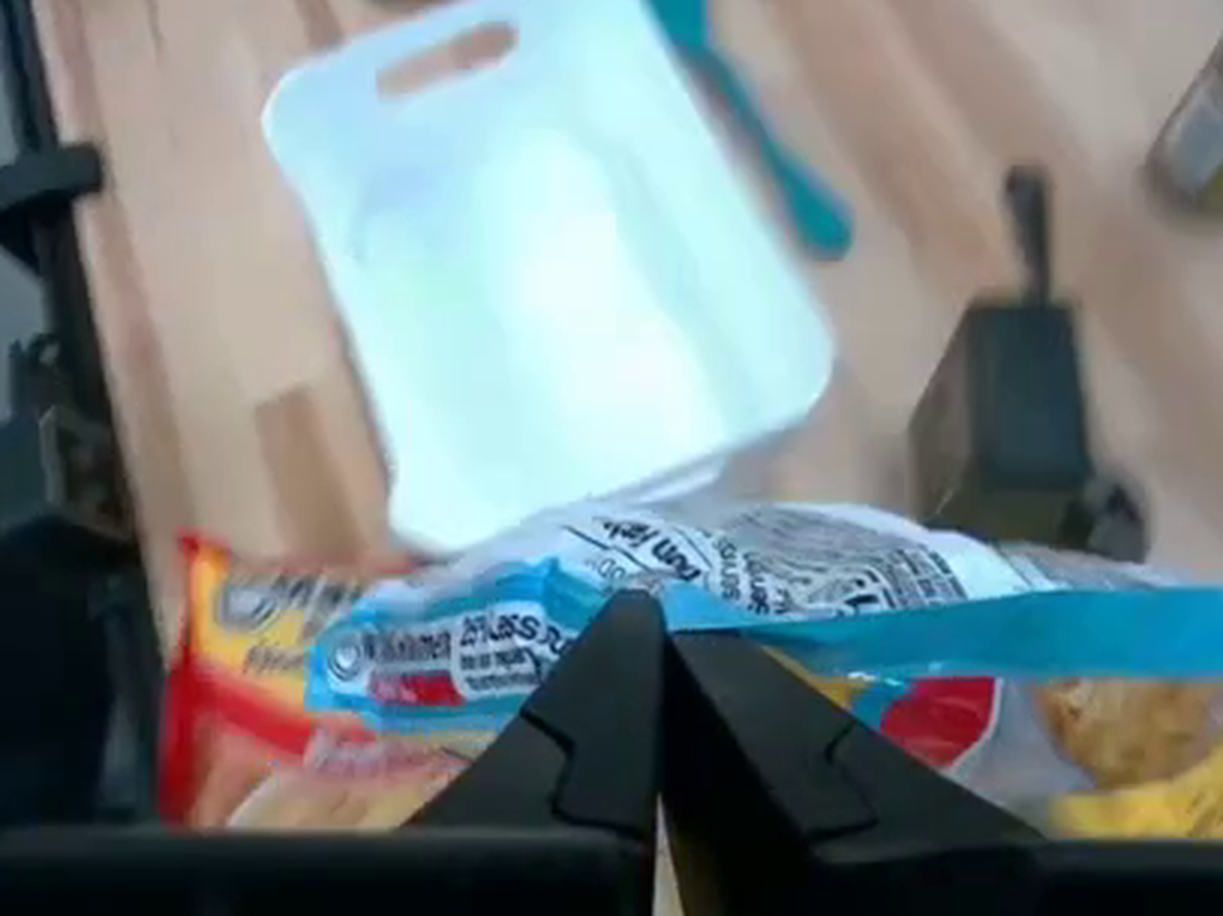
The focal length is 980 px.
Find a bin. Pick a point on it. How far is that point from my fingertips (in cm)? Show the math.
Where the fingertips would meet: pixel (662, 633), depth ≈ 10.9 cm
Bin: pixel (542, 241), depth ≈ 40.1 cm
Forward = object depth - fingertip depth = 40.1 - 10.9 = 29.2 cm
Right of the fingertips ≈ -2.1 cm
Down from the fingertips ≈ -11.1 cm
Straight-line distance = sqrt(forward^2 + right^2 + down^2) = sqrt(29.2^2 + (-2.1)^2 + (-11.1)^2) = 31.3 cm
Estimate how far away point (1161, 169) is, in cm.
36.5
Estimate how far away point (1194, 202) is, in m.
0.36
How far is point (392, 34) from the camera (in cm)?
34.7
